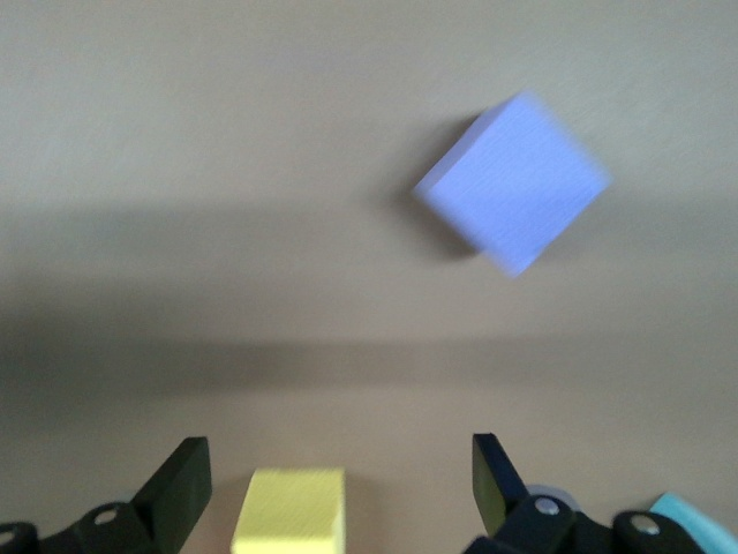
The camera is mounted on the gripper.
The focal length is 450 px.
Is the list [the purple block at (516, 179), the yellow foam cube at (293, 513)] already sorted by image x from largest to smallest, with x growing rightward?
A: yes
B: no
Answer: A
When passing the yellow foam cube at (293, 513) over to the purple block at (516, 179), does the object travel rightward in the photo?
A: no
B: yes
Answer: B
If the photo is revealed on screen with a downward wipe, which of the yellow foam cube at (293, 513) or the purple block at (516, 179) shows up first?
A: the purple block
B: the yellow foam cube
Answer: A
